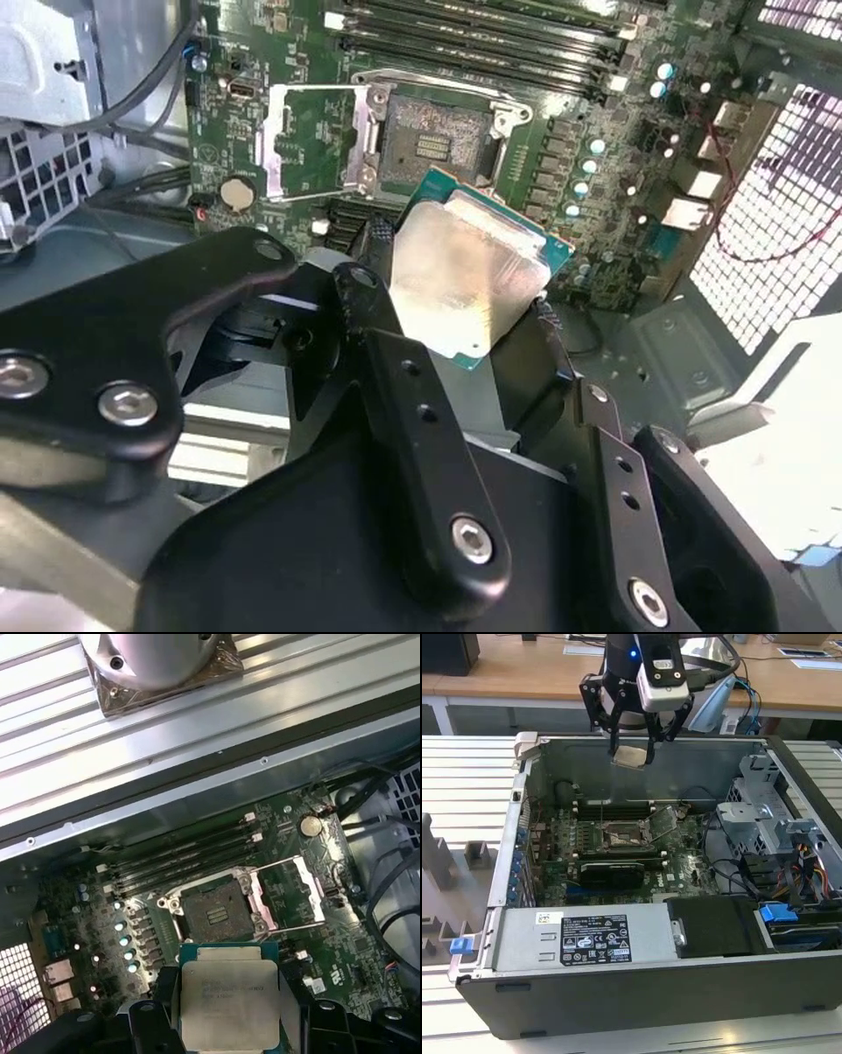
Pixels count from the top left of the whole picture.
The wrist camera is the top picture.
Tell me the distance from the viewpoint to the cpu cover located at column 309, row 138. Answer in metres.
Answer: Close to 0.305m.
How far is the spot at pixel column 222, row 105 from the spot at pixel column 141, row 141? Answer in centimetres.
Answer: Straight line: 6.8cm.
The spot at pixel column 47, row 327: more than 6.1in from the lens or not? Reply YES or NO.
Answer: NO
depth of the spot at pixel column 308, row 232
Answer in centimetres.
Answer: The camera is 34.1cm from the spot at pixel column 308, row 232.
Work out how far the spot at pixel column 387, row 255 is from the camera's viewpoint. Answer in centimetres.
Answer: The depth is 13.0cm.
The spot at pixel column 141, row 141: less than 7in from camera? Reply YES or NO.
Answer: NO
